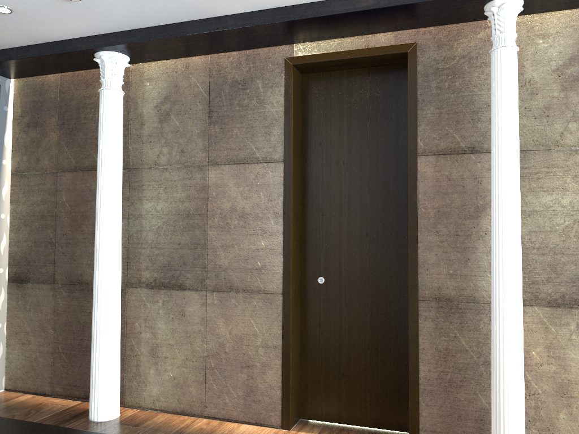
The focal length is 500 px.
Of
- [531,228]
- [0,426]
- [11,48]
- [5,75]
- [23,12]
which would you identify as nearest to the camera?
[0,426]

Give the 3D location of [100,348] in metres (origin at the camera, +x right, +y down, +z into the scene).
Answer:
(-1.47, 1.02, 3.90)

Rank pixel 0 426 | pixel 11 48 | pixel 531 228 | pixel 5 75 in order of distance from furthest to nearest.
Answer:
pixel 5 75, pixel 11 48, pixel 531 228, pixel 0 426

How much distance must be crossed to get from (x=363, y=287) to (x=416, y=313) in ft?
1.63

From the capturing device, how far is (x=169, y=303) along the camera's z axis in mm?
4091

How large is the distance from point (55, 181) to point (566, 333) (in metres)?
4.23

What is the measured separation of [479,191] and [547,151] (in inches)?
19.0

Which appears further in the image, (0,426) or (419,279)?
(419,279)

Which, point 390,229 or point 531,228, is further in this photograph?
point 390,229

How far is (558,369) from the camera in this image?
10.4 feet

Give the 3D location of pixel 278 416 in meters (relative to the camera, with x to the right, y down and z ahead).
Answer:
(-0.08, 1.49, 3.75)

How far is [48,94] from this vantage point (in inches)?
181

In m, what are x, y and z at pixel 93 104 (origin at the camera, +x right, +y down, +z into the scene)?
(-1.73, -0.99, 4.42)

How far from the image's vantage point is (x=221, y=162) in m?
3.99

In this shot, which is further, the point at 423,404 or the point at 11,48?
the point at 11,48

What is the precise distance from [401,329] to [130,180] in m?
2.53

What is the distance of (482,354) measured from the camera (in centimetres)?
331

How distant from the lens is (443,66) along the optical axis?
11.4ft

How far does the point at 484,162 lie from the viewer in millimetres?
3353

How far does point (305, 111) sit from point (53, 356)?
3.07 m

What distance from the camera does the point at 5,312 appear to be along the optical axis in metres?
4.63

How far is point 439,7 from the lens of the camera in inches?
125

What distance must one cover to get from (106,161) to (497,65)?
9.58ft
